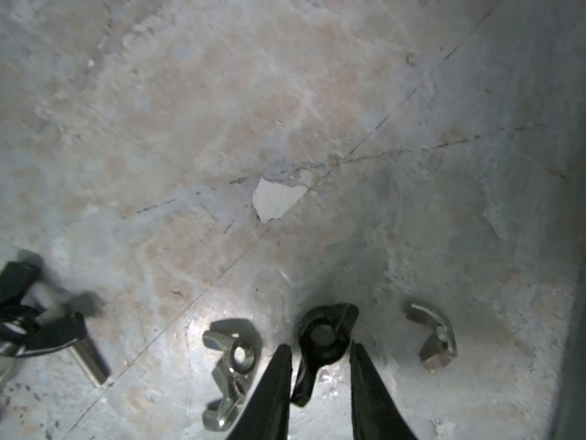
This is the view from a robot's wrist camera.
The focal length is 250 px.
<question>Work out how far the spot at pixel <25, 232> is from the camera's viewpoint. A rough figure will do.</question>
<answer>It's about 11 centimeters away.</answer>
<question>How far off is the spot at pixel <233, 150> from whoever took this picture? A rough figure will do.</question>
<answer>I'd say 10 centimeters.</answer>
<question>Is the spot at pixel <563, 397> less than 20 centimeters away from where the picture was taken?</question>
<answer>Yes</answer>
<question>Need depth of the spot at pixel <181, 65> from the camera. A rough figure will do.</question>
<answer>About 9 centimeters from the camera.</answer>
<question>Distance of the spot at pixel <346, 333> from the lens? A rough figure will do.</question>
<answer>Its depth is about 10 centimeters.</answer>
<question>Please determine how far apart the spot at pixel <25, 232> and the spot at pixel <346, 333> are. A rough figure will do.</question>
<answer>The distance is about 13 centimeters.</answer>
